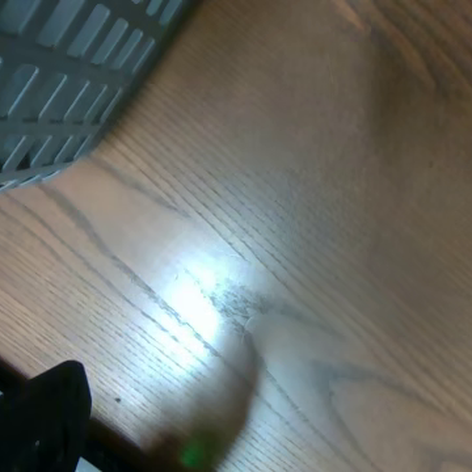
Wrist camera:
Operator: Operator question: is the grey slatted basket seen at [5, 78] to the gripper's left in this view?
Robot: Yes.
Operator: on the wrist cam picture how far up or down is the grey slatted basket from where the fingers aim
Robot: Up by 5.5 centimeters.
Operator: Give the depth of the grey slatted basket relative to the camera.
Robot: 16.6 centimeters.
